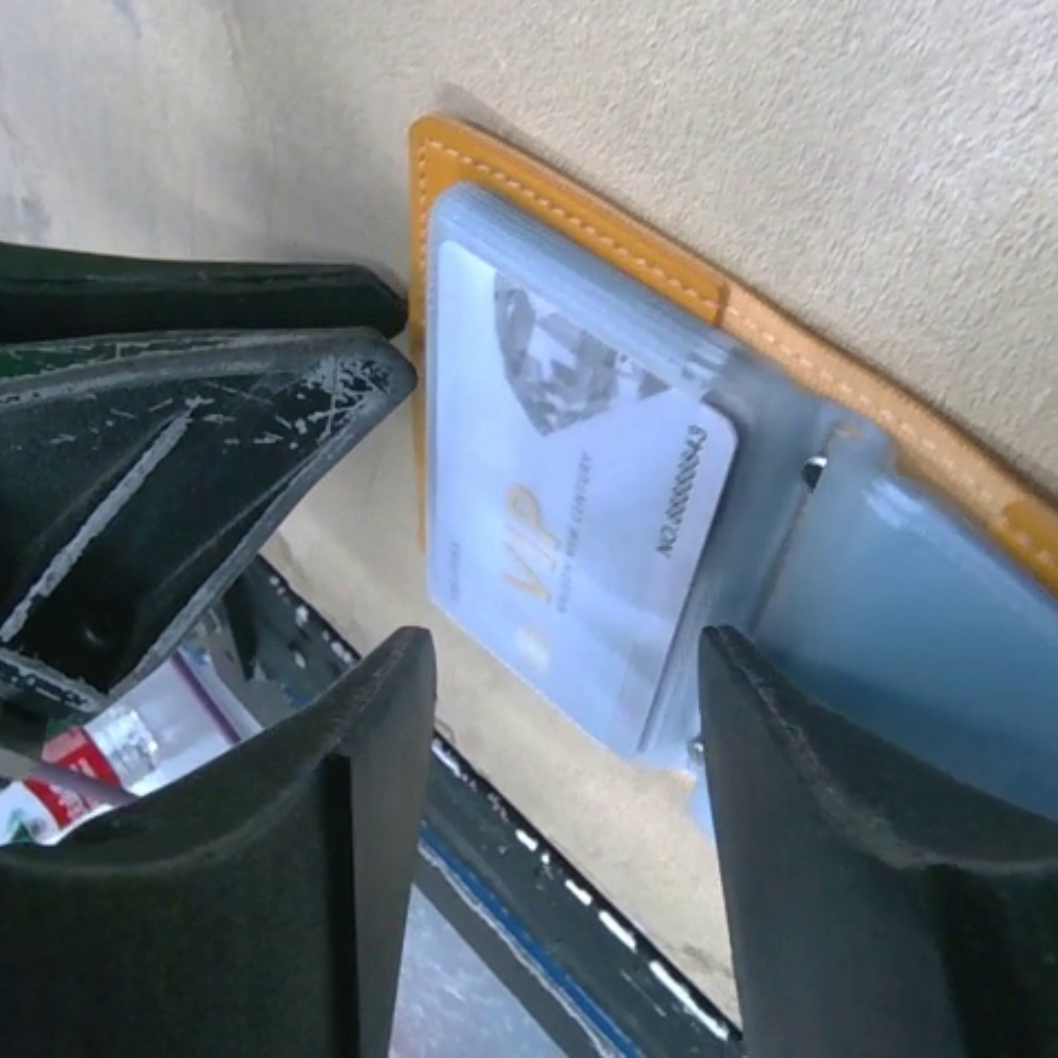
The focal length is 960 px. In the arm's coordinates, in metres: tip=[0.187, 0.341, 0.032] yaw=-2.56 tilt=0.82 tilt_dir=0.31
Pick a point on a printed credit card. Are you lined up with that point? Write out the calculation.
Printed credit card: pixel (580, 457)
Going straight down, the gripper lands at: (612, 609)
Gap right in the picture ~ -0.007 m
Gap up in the picture ~ 0.026 m
Picture right, in the arm's axes = (cos(yaw), sin(yaw)) = (cos(-2.56), sin(-2.56)) = (-0.836, -0.549)
Picture up, in the arm's axes = (-sin(yaw), cos(yaw)) = (0.549, -0.836)
Move = gap right * picture right + gap up * picture up = -0.007 * (-0.836, -0.549) + 0.026 * (0.549, -0.836) = (0.020, -0.018) m
Target = tip + move = (0.187, 0.341) + (0.020, -0.018) = (0.207, 0.323) m
Distance to move = sqrt(0.020**2 + (-0.018)**2) = 0.027 m
Lined up (within 0.02 m)? 0.027 >= 0.02, so no
